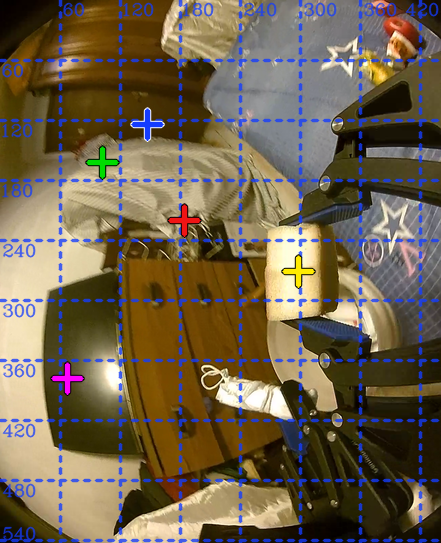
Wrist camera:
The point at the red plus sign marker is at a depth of 41.4 inches.
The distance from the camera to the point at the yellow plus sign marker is 3.7 inches.
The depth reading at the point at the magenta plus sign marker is 22.6 inches.
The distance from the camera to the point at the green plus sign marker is 40.6 inches.
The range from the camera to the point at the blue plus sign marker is 70.3 inches.
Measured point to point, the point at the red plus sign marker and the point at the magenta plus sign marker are 37.5 inches apart.
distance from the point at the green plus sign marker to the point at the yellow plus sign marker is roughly 57.7 inches
